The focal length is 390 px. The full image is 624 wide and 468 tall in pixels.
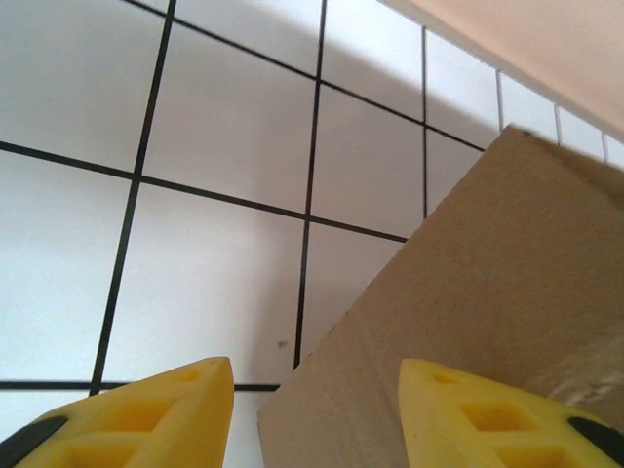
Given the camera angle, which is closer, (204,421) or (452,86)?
(204,421)

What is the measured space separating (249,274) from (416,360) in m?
0.14

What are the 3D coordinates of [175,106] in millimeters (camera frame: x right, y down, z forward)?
(-74, -72, 213)

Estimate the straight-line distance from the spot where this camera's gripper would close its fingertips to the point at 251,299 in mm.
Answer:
124

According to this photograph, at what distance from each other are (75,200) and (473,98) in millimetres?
330

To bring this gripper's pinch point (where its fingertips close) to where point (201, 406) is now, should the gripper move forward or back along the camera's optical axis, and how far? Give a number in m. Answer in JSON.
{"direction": "back", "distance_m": 0.024}

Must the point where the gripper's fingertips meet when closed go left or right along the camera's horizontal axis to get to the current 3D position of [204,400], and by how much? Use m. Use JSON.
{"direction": "left", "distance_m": 0.021}

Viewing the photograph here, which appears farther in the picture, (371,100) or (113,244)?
(371,100)

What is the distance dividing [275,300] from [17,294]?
0.12 m

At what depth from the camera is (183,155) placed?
0.689 ft

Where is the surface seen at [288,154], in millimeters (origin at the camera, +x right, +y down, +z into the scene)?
(-14, -51, 243)

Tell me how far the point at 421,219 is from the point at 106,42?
22.8cm

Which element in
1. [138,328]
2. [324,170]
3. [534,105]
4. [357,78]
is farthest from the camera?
[534,105]

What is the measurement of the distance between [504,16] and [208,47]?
0.978 feet

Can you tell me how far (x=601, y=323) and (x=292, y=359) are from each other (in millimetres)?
162

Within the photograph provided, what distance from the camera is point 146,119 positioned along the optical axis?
0.668ft

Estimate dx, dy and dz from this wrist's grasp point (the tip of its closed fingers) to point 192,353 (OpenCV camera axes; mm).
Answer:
(-60, 25, 99)

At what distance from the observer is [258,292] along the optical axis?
0.708 feet

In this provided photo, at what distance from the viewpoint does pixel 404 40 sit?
0.32m

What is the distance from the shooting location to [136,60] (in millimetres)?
207

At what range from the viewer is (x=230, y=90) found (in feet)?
0.76

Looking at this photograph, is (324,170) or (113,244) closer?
(113,244)

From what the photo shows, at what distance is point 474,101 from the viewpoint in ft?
1.15

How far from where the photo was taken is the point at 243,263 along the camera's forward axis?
0.704 feet

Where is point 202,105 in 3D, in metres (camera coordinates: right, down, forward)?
(-0.062, -0.075, 0.221)

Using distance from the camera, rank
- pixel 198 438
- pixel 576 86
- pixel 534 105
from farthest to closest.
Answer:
pixel 576 86
pixel 534 105
pixel 198 438

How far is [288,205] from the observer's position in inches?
9.28
